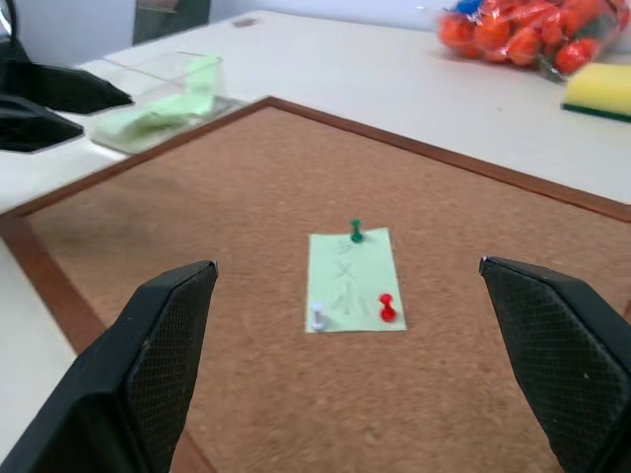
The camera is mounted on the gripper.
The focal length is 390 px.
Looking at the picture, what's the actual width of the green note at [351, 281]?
Approx. 5.0 centimeters

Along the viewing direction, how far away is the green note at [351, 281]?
Approx. 21.9 centimeters

